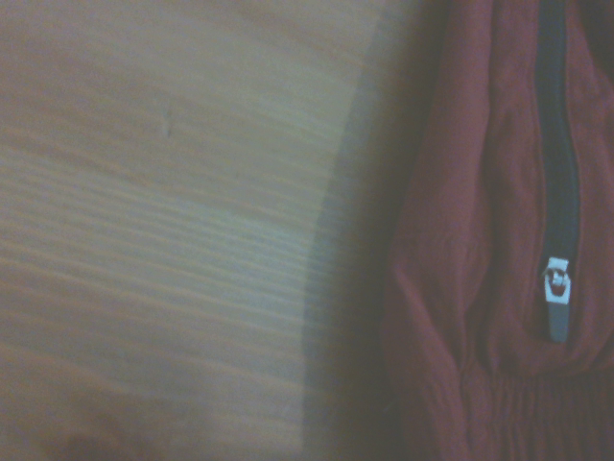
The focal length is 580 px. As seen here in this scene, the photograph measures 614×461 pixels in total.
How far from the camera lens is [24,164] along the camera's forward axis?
0.12m

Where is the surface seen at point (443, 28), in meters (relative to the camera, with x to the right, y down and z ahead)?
(0.042, -0.062, 0.179)

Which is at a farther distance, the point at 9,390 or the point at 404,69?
the point at 404,69

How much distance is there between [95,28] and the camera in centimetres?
13.3

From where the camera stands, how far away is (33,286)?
0.12 m

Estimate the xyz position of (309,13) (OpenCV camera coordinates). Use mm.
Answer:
(1, -59, 159)

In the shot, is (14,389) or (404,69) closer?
(14,389)

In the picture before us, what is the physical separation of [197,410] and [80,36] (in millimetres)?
86

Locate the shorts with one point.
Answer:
(460, 240)

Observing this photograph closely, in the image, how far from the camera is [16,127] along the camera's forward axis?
0.397 ft

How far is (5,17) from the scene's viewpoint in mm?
124

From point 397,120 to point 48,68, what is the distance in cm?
9.0

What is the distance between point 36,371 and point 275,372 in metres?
0.05

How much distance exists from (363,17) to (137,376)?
0.373ft

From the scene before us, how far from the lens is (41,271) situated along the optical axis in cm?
11.8

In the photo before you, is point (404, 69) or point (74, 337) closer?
point (74, 337)

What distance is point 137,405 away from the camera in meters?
0.12

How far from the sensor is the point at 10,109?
0.12 m
